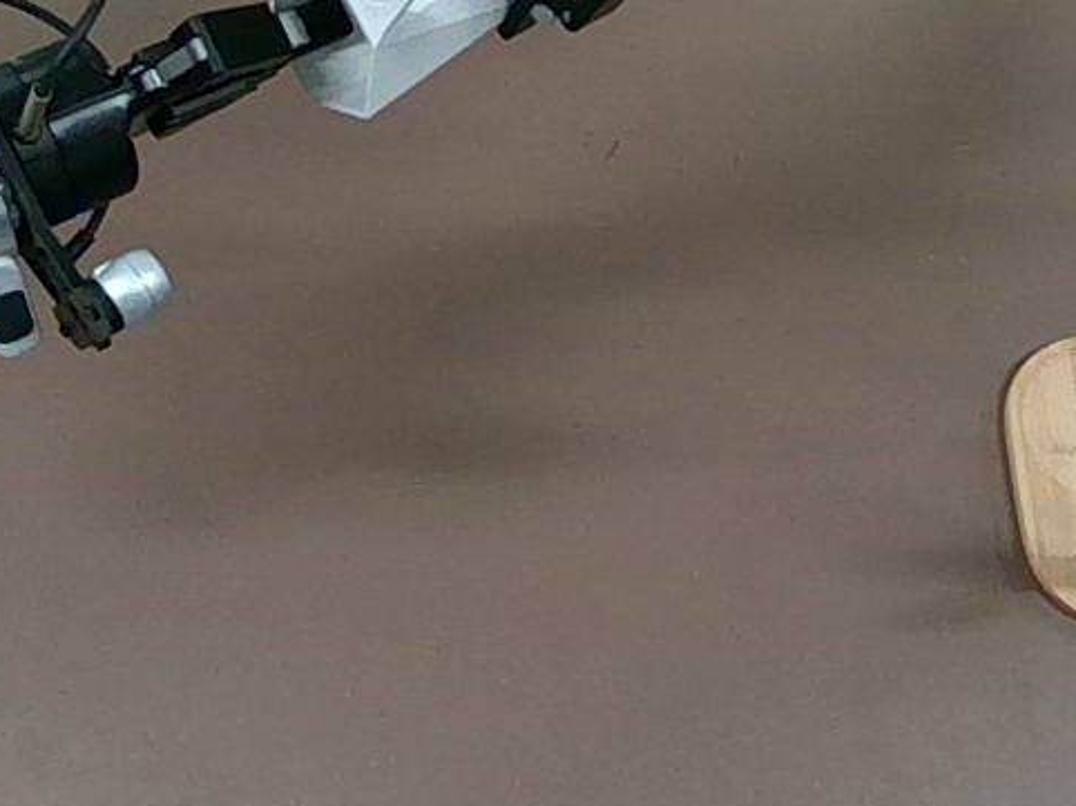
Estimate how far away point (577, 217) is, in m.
1.183
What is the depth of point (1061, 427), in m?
1.101
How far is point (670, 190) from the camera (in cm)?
118.7
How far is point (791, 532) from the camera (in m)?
1.083
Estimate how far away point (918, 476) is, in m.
1.100
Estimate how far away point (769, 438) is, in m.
1.111
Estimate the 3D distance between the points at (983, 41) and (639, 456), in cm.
47.7
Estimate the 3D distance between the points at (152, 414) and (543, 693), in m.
0.368
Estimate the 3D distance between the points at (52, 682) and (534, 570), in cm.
36.2
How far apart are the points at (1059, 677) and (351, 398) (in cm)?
55.6
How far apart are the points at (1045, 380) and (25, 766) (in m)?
0.812
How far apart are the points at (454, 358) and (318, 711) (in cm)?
28.7
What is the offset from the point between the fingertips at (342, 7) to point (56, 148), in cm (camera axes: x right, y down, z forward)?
-11.6, 8.0, -8.9
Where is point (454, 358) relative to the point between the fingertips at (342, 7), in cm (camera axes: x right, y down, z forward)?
6.0, 17.6, 43.4
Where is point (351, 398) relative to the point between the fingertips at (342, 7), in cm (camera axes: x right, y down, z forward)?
-2.0, 20.7, 42.8
